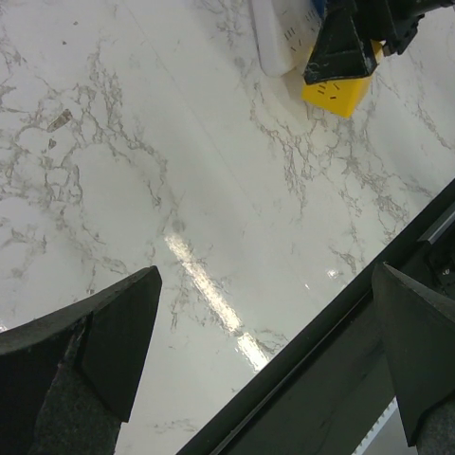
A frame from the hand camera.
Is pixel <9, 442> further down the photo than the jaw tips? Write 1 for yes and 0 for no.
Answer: 1
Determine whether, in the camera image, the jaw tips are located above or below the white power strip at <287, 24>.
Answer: below
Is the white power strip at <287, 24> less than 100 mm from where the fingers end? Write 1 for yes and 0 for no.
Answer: 0
